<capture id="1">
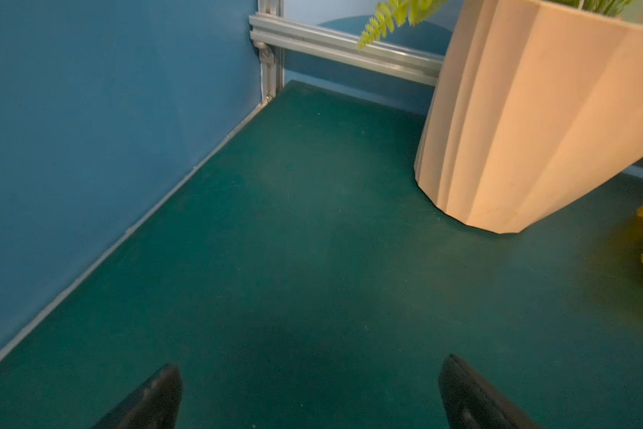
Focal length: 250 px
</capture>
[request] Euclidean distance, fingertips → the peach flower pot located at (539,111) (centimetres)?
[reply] 23.0 centimetres.
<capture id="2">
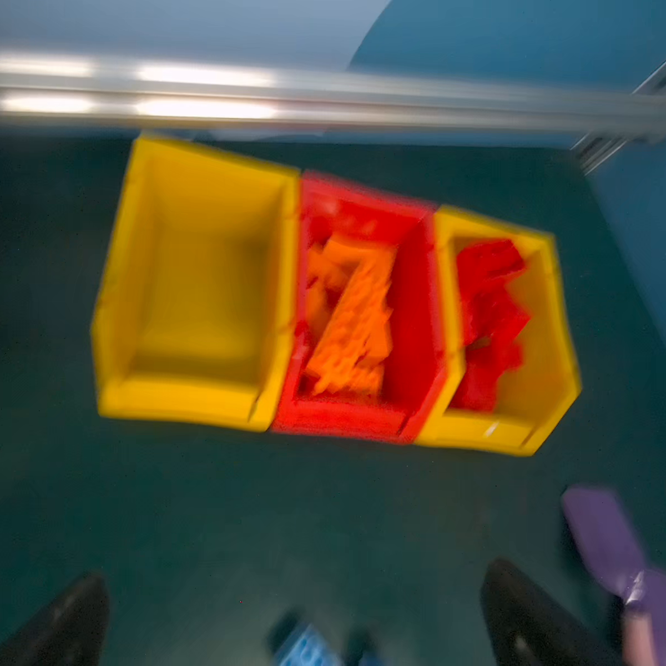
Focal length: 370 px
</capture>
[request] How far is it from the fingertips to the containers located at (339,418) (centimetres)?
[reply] 19.7 centimetres.
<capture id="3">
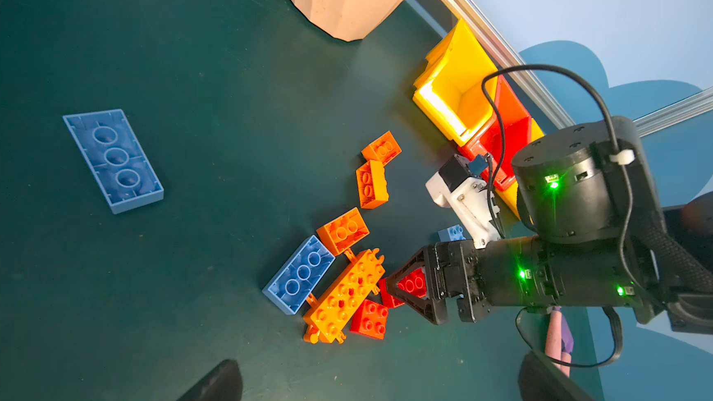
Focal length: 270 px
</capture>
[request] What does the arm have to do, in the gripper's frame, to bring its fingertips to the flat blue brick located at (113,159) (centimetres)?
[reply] Left 18.2 centimetres, up 3.1 centimetres, forward 13.0 centimetres.
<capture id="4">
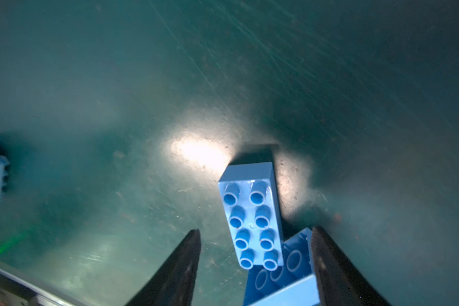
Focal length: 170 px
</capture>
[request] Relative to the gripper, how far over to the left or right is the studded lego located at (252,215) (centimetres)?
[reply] Right 0.3 centimetres.
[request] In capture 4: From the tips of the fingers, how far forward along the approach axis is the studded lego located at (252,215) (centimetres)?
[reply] 1.3 centimetres.
